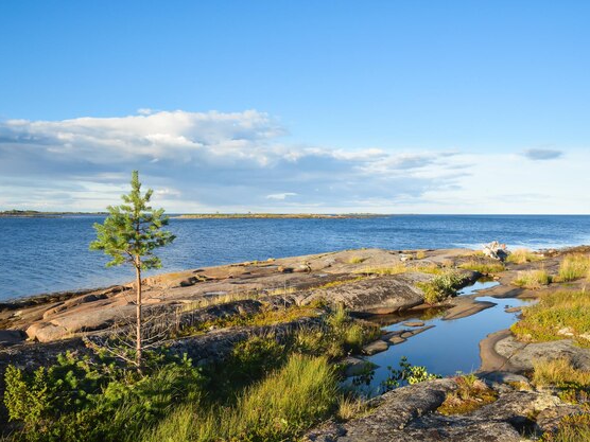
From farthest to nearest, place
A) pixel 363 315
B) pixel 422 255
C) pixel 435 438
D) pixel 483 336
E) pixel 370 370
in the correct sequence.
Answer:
pixel 422 255 → pixel 363 315 → pixel 483 336 → pixel 370 370 → pixel 435 438

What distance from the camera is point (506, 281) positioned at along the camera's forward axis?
29.4 meters

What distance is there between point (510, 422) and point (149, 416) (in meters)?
6.79

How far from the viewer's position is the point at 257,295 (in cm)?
2134

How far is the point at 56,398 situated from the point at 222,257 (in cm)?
5552

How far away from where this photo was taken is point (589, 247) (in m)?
62.1

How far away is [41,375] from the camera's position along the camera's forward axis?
7985 millimetres

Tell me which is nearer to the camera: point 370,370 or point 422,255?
point 370,370

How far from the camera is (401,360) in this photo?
13.9 m

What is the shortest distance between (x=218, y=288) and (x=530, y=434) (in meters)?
20.2

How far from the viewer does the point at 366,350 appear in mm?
15301

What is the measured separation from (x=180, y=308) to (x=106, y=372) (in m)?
9.68

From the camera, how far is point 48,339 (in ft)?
54.0

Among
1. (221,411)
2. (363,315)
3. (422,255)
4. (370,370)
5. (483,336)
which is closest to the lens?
(221,411)

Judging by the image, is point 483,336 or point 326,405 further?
point 483,336

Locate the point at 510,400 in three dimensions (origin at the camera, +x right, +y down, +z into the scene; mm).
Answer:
(4502, 3745, 8494)

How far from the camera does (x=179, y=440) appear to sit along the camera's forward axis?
6941mm

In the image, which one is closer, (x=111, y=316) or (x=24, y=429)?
(x=24, y=429)

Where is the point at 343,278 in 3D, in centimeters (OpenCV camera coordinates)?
(333, 398, 2812)

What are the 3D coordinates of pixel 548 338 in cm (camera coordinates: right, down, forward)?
(920, 429, 1482)

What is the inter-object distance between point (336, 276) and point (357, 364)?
1578cm

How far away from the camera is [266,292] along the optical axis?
2285cm

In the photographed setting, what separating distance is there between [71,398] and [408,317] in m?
16.3
